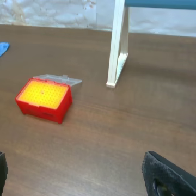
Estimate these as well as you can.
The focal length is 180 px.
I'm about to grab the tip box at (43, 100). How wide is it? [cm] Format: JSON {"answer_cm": 13.5}
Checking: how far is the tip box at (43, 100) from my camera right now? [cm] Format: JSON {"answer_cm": 43.8}
